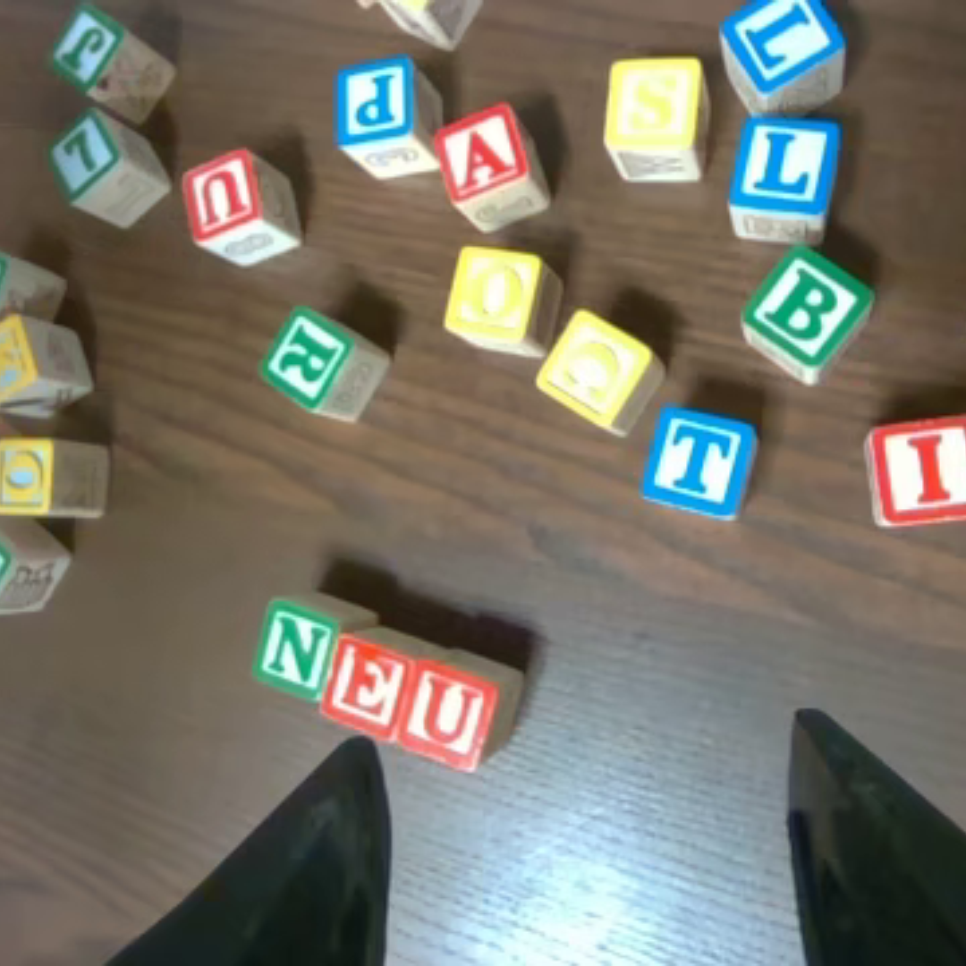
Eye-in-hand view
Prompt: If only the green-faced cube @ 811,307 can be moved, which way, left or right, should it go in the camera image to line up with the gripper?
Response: Left

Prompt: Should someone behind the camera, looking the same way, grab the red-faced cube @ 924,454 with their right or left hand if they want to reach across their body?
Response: Left

